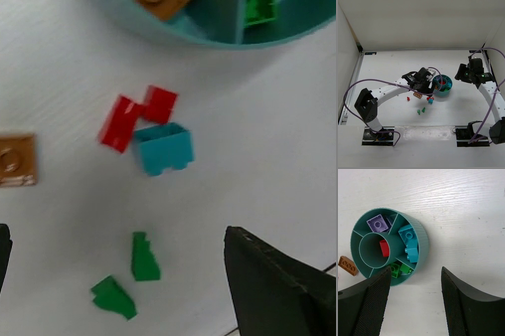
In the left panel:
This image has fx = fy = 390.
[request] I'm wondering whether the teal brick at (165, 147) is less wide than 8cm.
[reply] Yes
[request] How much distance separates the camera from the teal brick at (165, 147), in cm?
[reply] 23.1
